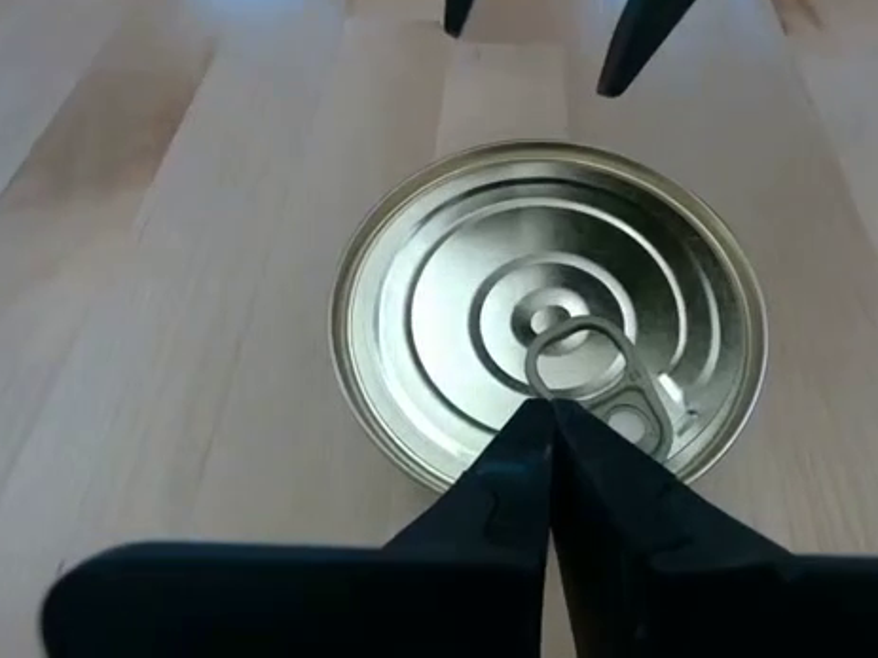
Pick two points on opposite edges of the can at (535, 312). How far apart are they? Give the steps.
Real span: about 8.3 cm
Opposite edges: (330, 321), (762, 304)
Span in pixels = sqrt((762 - 330)^2 + (321 - 304)^2) = 432 px
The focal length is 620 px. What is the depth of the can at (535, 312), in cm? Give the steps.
Depth = focal length * real span / span in pixels = 620 * 8.3 / 432 = 11.9 cm
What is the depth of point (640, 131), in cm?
18.4
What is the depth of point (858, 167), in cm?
17.7
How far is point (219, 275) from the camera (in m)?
0.156
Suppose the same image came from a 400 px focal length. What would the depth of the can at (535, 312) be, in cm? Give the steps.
Depth = focal length * real span / span in pixels = 400 * 8.3 / 432 = 7.7 cm
